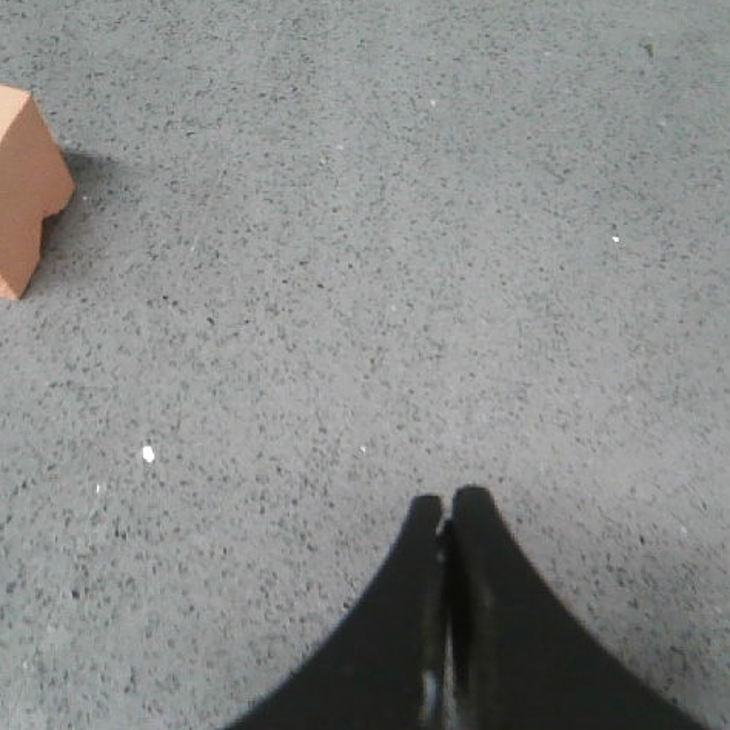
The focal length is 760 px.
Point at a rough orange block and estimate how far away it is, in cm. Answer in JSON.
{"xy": [16, 182], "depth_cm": 29.9}
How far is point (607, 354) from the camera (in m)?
0.36
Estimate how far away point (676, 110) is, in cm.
43.9
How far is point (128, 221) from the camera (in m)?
0.35
